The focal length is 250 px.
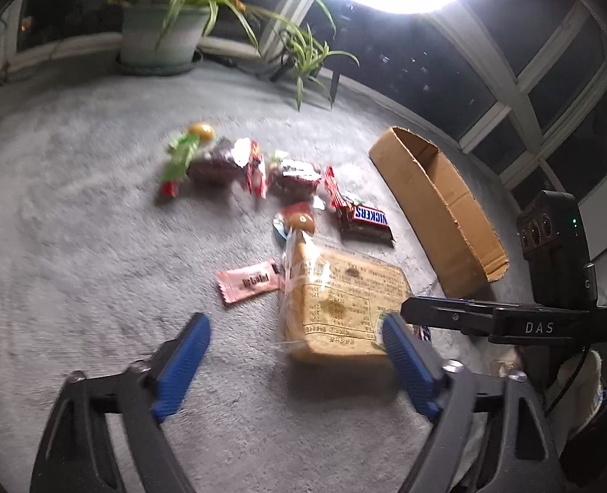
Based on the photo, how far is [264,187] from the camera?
218 millimetres

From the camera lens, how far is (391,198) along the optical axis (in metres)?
0.33

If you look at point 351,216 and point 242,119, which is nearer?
point 351,216

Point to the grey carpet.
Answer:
(77, 229)

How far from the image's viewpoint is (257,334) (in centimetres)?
16.0

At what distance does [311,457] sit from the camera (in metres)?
0.12

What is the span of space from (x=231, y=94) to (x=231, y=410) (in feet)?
1.22

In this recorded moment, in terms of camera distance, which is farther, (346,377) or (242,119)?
(242,119)

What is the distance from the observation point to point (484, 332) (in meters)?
0.11

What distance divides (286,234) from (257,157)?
0.281ft

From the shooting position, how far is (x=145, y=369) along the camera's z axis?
0.217 feet

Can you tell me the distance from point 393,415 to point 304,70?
467mm

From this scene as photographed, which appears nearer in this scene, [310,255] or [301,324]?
[301,324]

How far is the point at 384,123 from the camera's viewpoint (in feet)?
1.69

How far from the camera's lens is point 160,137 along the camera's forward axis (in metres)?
0.21

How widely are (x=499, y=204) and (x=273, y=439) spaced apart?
1120 mm

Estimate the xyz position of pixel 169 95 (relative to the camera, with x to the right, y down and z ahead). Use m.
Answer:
(-0.171, -0.197, 0.247)

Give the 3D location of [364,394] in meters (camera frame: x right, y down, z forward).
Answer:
(0.049, 0.116, 0.168)
